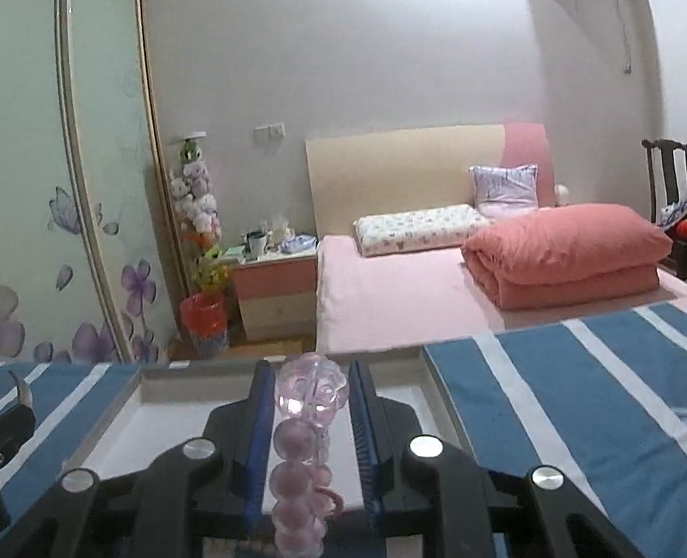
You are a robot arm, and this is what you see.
depth of the surface at (454, 102)
Tell me briefly. Close to 2.16 metres.
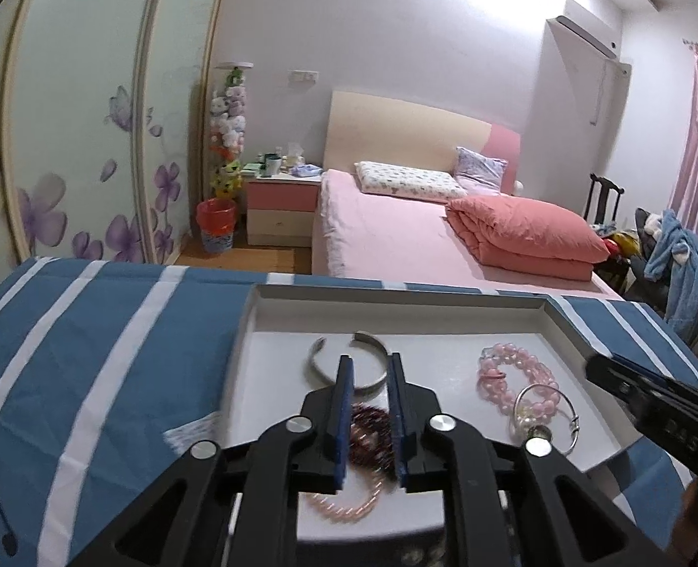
depth of the surface at (191, 50)
Tell me briefly. Close to 1.26 metres.
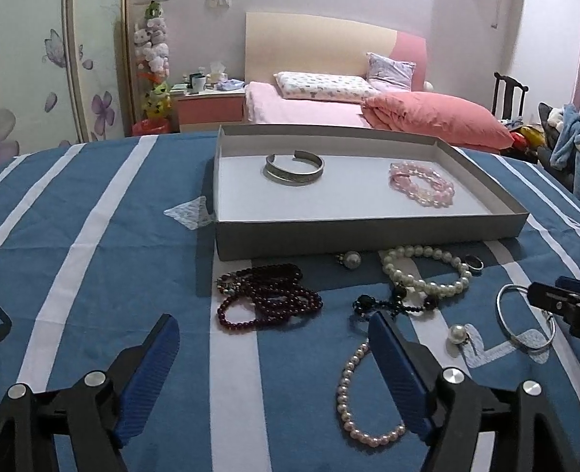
depth of the surface at (317, 115)
Tell me briefly. Close to 1.49 metres.
